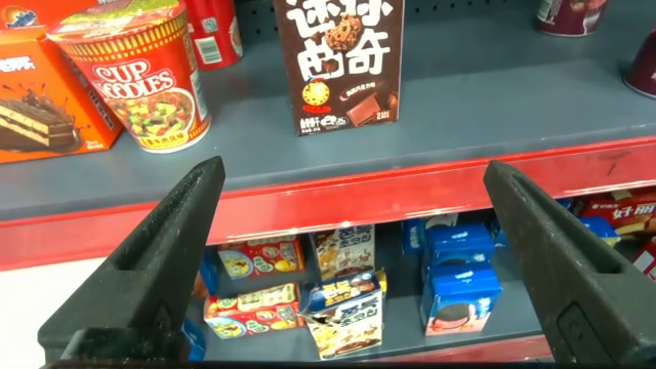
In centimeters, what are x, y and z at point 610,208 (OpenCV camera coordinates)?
(49.4, 3.6, 58.2)

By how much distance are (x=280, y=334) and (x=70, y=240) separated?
40.5cm

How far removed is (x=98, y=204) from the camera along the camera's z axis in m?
0.26

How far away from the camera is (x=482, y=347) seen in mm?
541

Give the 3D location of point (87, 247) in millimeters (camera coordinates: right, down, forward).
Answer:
(-189, 47, 262)

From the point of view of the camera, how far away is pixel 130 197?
255mm

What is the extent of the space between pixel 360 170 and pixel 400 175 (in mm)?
31

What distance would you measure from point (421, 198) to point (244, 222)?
141 mm

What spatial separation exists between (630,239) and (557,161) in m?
0.52

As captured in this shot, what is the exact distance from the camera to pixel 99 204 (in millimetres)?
255

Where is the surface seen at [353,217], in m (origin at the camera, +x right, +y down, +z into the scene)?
(0.020, 0.024, 0.268)

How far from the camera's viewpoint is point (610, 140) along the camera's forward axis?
10.41 inches

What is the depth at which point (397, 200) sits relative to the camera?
0.27 metres

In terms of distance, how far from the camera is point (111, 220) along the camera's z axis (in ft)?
0.84

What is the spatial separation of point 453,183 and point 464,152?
0.03 metres

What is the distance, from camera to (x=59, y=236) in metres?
0.26

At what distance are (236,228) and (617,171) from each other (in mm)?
309

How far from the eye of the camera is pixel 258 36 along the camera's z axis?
471 millimetres
